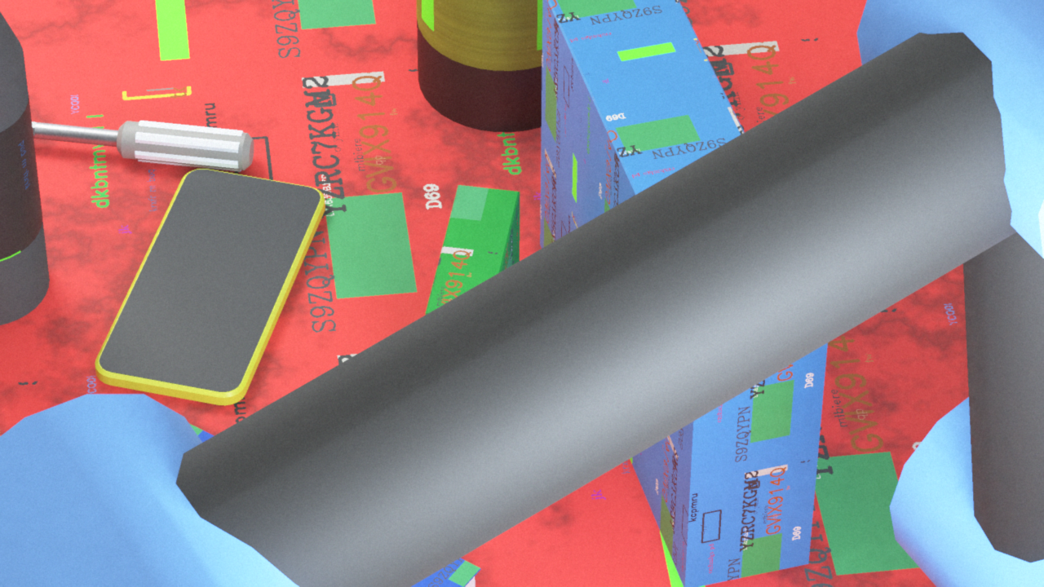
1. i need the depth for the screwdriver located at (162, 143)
1.80 m
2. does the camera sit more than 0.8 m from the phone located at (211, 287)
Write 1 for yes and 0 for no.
1
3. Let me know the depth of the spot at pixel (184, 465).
1.12 m
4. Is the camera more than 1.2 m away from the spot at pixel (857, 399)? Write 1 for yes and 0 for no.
1
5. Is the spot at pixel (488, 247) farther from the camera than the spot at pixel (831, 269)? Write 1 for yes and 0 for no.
1
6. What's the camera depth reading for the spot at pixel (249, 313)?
1.73 m
